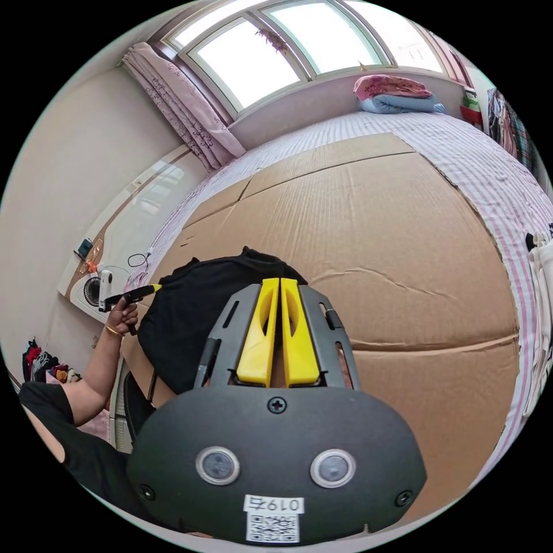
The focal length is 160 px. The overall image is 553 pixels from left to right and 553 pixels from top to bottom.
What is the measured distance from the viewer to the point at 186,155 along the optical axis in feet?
6.20

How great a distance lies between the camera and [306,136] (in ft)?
3.61

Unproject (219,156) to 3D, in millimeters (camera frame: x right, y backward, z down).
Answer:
(-943, -2078, -2023)

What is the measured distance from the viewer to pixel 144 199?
143.4 centimetres

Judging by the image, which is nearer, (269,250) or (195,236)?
(269,250)

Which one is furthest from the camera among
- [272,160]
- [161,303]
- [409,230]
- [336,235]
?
[272,160]

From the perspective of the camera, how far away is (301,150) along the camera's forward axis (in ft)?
2.96

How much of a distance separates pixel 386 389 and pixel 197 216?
51.11 inches

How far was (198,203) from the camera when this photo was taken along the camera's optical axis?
4.514ft

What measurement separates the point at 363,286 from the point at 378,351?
0.11m

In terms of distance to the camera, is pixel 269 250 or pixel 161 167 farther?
pixel 161 167

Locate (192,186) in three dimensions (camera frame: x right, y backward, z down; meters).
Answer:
(-1.307, -2.025, -1.442)

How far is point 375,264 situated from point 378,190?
24.3 centimetres

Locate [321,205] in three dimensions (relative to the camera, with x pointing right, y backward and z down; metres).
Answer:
(0.123, -0.420, -0.211)

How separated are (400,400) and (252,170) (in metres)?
1.50

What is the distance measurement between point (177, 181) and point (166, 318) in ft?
7.61

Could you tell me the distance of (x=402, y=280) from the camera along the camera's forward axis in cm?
21.7

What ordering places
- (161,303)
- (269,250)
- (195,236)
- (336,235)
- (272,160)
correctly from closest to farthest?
(336,235) < (269,250) < (161,303) < (195,236) < (272,160)

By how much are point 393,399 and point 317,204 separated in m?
0.47

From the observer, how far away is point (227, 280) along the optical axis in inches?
16.46

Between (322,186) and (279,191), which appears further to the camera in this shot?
(279,191)

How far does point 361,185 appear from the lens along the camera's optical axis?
0.38 meters

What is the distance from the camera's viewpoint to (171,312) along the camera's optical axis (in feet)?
1.59
